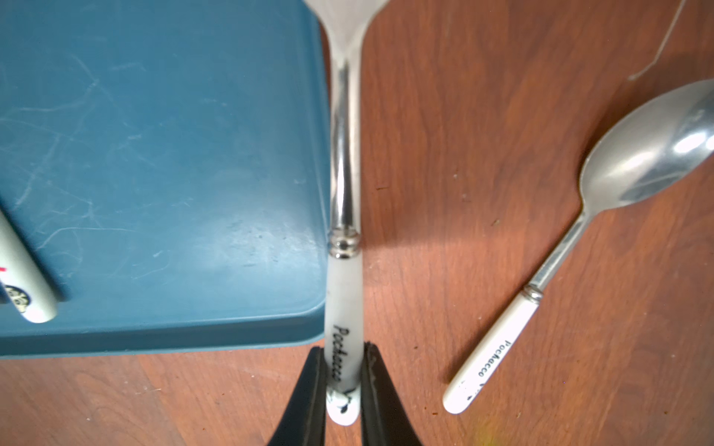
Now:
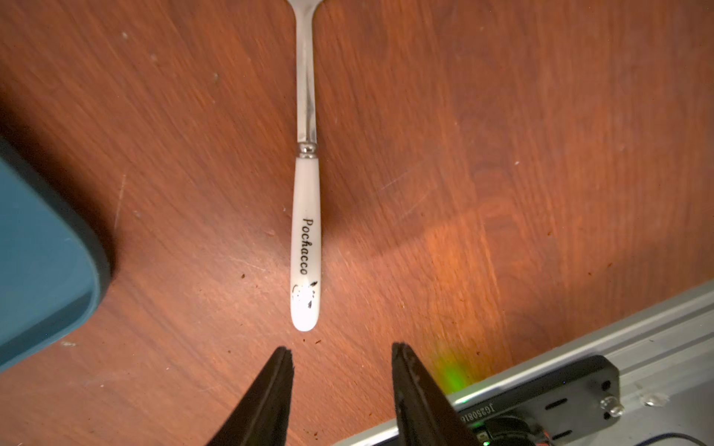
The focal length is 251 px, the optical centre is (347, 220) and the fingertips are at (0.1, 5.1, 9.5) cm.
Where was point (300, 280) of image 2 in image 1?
[471, 378]
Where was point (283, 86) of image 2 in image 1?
[538, 244]
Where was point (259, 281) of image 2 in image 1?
[424, 356]
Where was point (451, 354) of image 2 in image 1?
out of view
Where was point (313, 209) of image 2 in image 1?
[514, 335]
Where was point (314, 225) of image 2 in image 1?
[508, 346]
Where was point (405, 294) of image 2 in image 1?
[525, 408]
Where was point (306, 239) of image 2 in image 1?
[497, 353]
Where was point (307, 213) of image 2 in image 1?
[509, 336]
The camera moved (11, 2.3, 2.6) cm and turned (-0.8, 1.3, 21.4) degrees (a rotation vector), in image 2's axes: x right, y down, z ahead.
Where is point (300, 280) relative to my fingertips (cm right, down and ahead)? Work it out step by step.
Same point in image 1: (471, 378)
Lens distortion: small
Corrected for the turn = (471, 378) rotated by (0.8, -1.3, -21.4) degrees = (510, 317)
Disparity in x = 510 - 300 = 210 px
Pixels from centre = 510 - 347 = 163 px
Depth = (focal length · move right - pixels from centre · move ahead) / disparity = (251 · 11 - 163 · 2.6) / 210 = (2761 - 423.8) / 210 = 2337.2 / 210 = 11.1 cm
Right of the camera ≈ -2.1 cm
Down from the camera ≈ 2.5 cm
From the fingertips = (right, down, depth) - fingertips = (-2.1, 2.5, 11.1) - (0.1, 5.1, 9.5) = (-2.2, -2.6, 1.6) cm
Between the fingers? no
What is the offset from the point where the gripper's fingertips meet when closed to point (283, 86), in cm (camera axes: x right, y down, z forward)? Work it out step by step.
Same point in image 1: (538, 244)
Lens distortion: small
Corrected for the turn = (538, 244) rotated by (0.8, -1.3, -21.4) degrees = (524, 171)
Disparity in x = 524 - 283 = 241 px
Pixels from centre = 524 - 347 = 177 px
Depth = (focal length · move right - pixels from centre · move ahead) / disparity = (251 · 11 - 177 · 2.6) / 241 = (2761 - 460.2) / 241 = 2300.8 / 241 = 9.5 cm
Right of the camera ≈ -2.4 cm
Down from the camera ≈ -4.8 cm
From the fingertips = (right, down, depth) - fingertips = (-2.4, -4.8, 9.5) - (0.1, 5.1, 9.5) = (-2.5, -9.9, 0.0) cm
Between the fingers? no
